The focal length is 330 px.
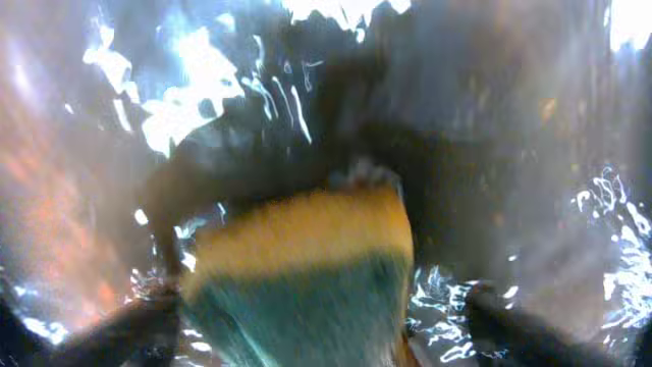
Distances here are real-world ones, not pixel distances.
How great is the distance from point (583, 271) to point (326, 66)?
3.47 inches

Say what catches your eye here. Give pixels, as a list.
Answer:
- yellow-and-green sponge (304, 259)

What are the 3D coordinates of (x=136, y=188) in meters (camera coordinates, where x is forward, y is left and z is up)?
(0.086, 0.049, -0.002)

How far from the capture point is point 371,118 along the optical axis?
0.08 metres

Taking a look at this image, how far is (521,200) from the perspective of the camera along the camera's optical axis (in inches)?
3.47

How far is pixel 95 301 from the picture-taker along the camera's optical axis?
0.10 metres

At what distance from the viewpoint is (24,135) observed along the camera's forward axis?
82mm

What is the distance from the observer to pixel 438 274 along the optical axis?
0.10 metres

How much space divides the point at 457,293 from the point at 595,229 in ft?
0.14

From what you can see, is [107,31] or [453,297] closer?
[107,31]

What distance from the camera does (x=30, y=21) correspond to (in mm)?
74

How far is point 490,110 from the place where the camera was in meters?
0.08

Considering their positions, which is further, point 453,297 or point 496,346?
point 453,297

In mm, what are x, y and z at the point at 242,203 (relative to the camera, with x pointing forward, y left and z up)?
(85, 21, -5)

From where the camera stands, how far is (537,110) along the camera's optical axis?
81 mm

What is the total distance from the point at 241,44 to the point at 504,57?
62 millimetres

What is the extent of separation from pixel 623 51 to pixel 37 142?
144 millimetres
